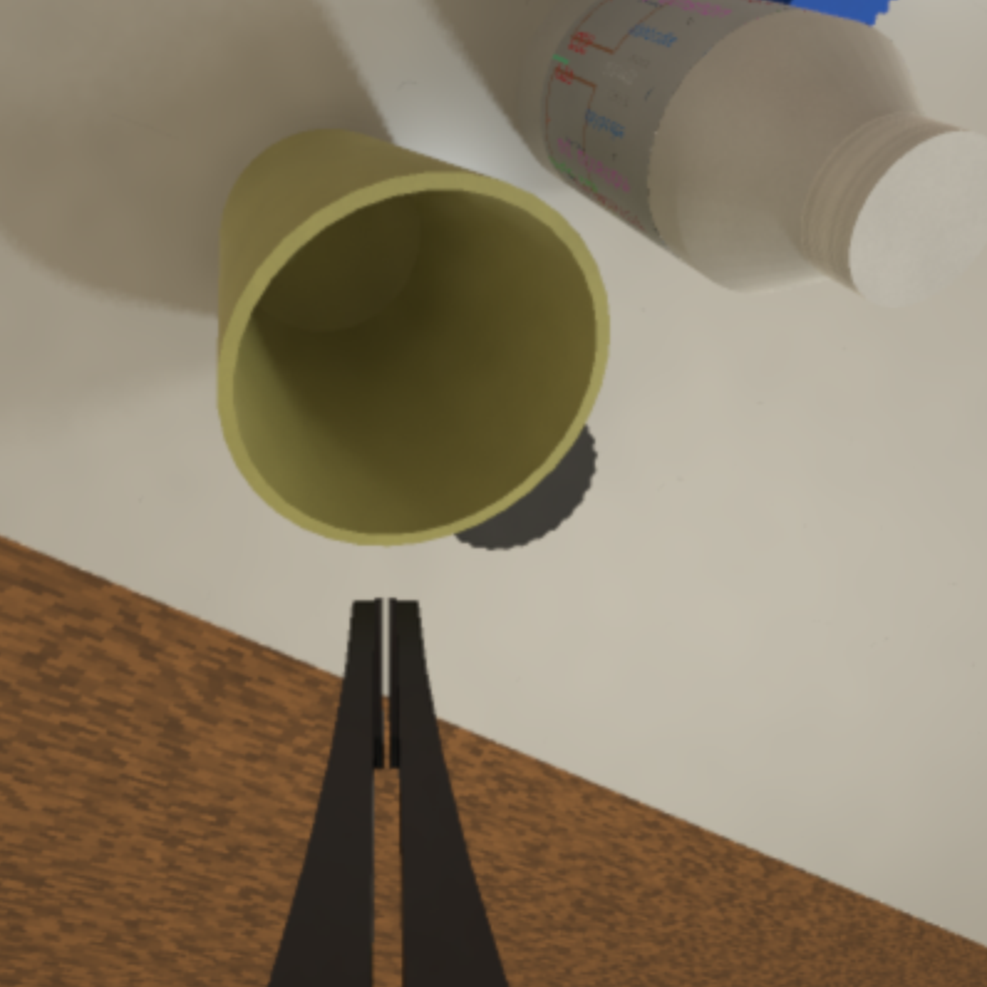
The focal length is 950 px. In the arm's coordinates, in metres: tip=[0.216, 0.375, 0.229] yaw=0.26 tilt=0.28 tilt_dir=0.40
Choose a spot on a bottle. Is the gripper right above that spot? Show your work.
Bottle: at (755, 140)
Going straight down, the gripper lands at: (236, 265)
Gap right in the image ≈ 0.085 m
Gap up in the image ≈ 0.046 m
Image right, in the arm's axes = (cos(yaw), sin(yaw)) = (cos(0.26), sin(0.26)) = (0.966, 0.257)
Image up, in the arm's axes = (-sin(yaw), cos(yaw)) = (-0.257, 0.966)
Move = gap right * image right + gap up * image up = 0.085 * (0.966, 0.257) + 0.046 * (-0.257, 0.966) = (0.070, 0.066) m
New position = tip + move = (0.216, 0.375) + (0.070, 0.066) = (0.286, 0.441) m
Length of the move = sqrt(0.070^2 + 0.066^2) = 0.096 m
Lined up (within 0.02 m)? 0.096 >= 0.02, so no
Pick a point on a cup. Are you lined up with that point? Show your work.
Cup: at (398, 338)
Going straight down, the gripper lands at: (236, 265)
Gap right in the image ≈ 0.039 m
Gap up in the image ≈ -0.020 m
Image right, in the arm's axes = (cos(yaw), sin(yaw)) = (cos(0.26), sin(0.26)) = (0.966, 0.257)
Image up, in the arm's axes = (-sin(yaw), cos(yaw)) = (-0.257, 0.966)
Move = gap right * image right + gap up * image up = 0.039 * (0.966, 0.257) + (-0.020) * (-0.257, 0.966) = (0.043, -0.009) m
New position = tip + move = (0.216, 0.375) + (0.043, -0.009) = (0.259, 0.366) m
Length of the move = sqrt(0.043^2 + (-0.009)^2) = 0.044 m
Lined up (within 0.02 m)? 0.044 >= 0.02, so no
